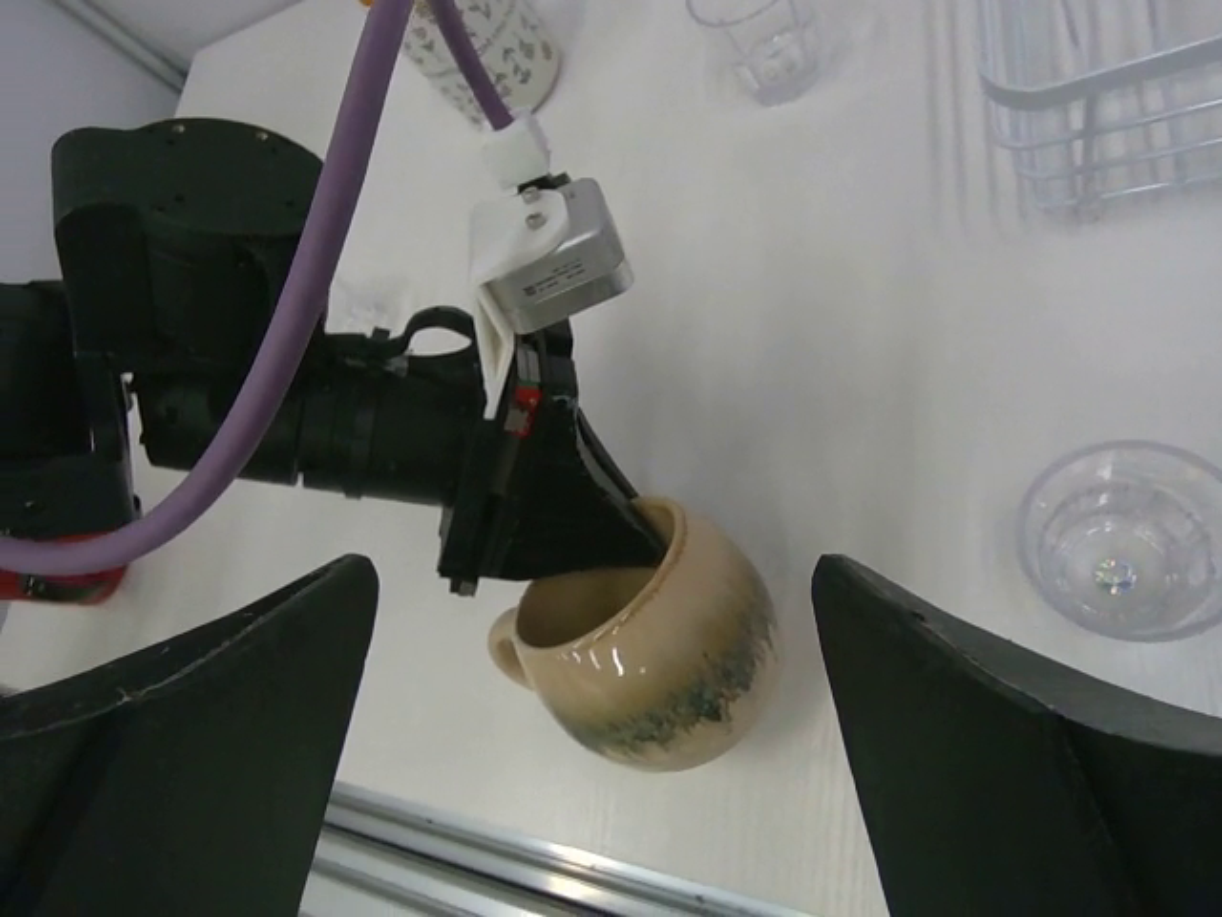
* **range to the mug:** 10.2 inches
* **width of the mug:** 3.7 inches
